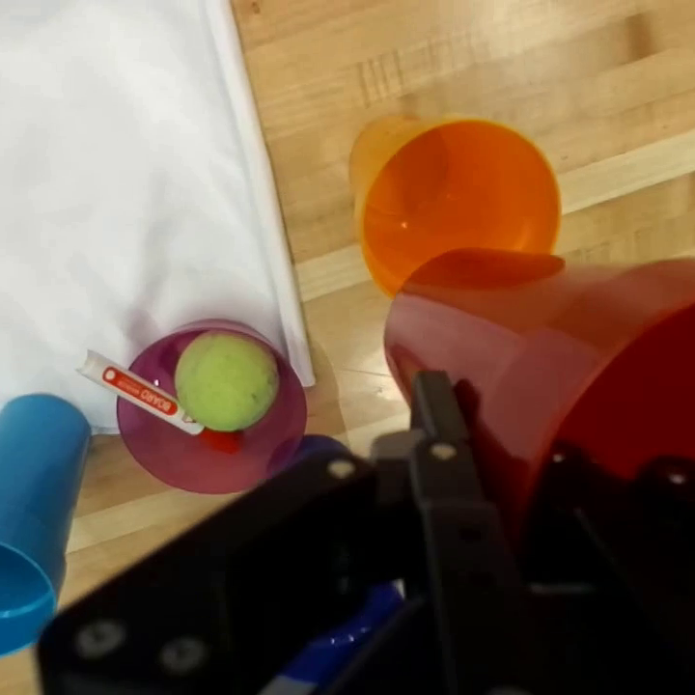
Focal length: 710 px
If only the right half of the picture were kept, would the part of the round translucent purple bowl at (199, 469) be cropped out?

yes

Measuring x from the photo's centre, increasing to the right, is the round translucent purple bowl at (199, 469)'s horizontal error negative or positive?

negative

